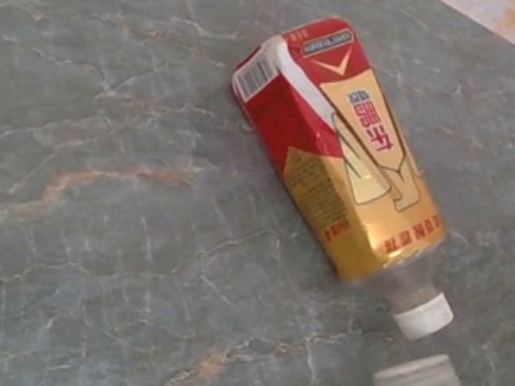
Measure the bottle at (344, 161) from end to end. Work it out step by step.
Real size ≈ 17.9 cm
Opposite edges: (281, 35), (430, 333)
Apparent size = √((430 − 281)² + (333 − 35)²) = 333 px
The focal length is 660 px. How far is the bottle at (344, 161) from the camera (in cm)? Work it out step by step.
Distance = focal length × real size / apparent size = 660 × 17.9 / 333 = 35.5 cm
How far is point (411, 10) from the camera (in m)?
0.535
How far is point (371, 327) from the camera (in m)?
0.388
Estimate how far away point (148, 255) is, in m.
0.328
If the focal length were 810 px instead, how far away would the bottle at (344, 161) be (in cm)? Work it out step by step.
Distance = focal length × real size / apparent size = 810 × 17.9 / 333 = 43.5 cm
